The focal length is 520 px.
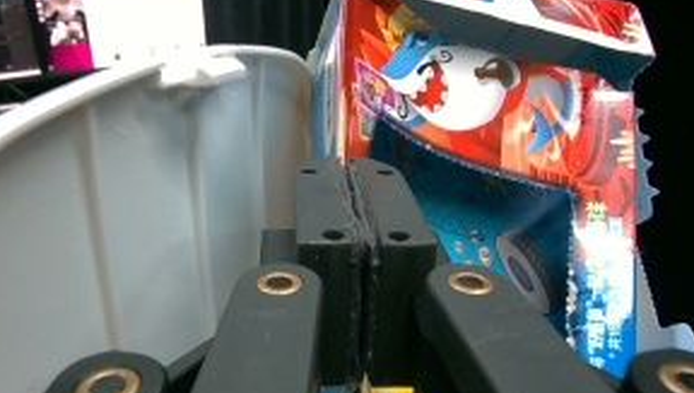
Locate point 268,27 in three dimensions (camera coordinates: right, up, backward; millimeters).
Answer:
(-396, 841, -2621)

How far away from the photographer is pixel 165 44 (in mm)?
2156

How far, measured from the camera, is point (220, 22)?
7.881 ft

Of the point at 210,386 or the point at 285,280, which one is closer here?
the point at 210,386

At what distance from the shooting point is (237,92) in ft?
0.430

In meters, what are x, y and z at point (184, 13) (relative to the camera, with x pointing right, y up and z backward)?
(-0.701, 0.786, -2.224)

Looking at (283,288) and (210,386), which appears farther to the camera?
(283,288)

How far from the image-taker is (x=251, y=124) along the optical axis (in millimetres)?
142

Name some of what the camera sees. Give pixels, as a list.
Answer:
- box (504, 133)

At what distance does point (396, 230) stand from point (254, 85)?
0.068 meters

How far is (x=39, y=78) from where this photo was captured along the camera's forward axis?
1.755m

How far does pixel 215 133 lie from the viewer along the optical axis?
125 millimetres

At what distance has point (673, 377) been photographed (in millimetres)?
63

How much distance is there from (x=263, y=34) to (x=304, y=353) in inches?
106.30

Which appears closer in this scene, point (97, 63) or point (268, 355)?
point (268, 355)

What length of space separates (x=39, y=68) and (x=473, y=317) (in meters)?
2.058

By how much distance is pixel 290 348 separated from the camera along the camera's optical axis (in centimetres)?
6.3
